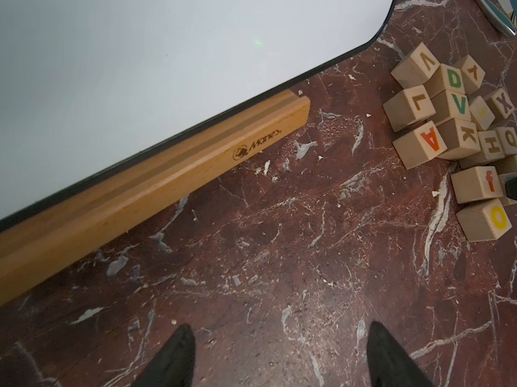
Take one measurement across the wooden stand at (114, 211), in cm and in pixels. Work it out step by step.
Physical size ~ 2.5 cm
Edge pixels: (100, 183), (125, 231)
Size in the image = sqrt((125 - 100)**2 + (231 - 183)**2) = 54 px
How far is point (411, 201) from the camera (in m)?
0.277
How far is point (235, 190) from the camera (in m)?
0.216
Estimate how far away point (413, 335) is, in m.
0.239
